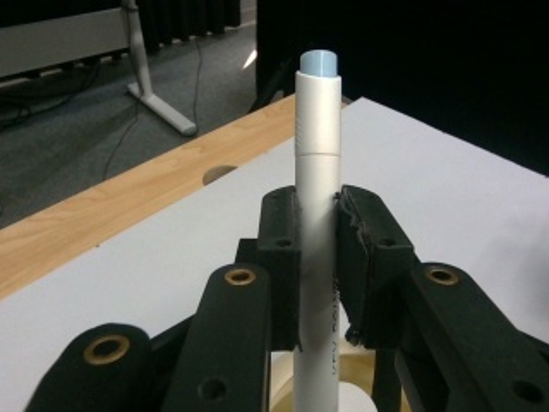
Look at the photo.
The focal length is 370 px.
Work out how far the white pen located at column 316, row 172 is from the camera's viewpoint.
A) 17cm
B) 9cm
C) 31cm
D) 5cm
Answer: B) 9cm
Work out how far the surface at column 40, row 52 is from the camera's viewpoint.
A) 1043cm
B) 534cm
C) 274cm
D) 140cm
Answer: D) 140cm
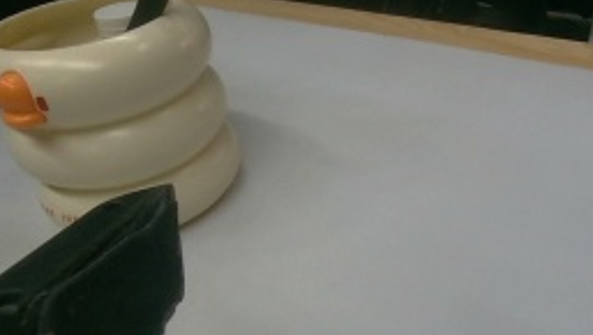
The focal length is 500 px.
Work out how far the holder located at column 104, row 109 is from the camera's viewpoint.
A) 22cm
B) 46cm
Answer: A) 22cm
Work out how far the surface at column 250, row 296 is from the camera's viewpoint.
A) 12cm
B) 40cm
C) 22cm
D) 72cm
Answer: C) 22cm
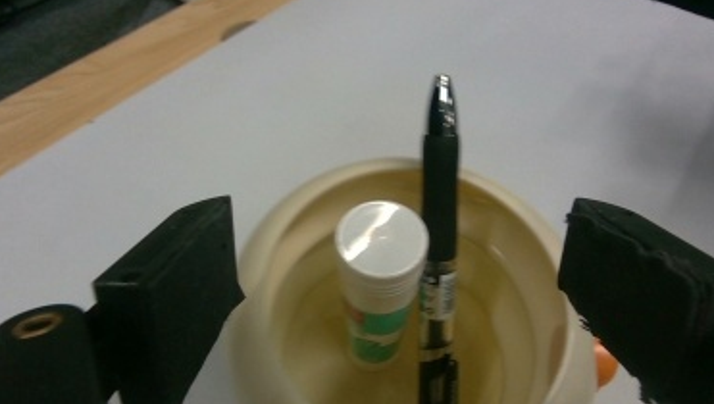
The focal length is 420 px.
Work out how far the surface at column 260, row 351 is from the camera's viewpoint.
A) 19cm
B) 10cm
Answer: B) 10cm
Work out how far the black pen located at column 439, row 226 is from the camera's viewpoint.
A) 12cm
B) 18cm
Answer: A) 12cm
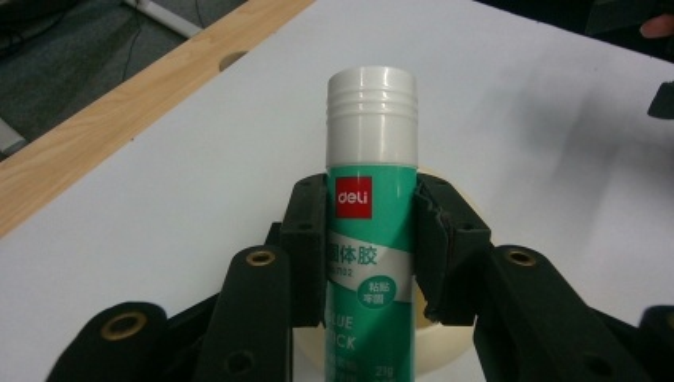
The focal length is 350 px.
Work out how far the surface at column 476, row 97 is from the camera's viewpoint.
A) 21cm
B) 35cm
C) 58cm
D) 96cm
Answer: B) 35cm
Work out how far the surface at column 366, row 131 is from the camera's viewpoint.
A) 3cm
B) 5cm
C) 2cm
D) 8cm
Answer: D) 8cm
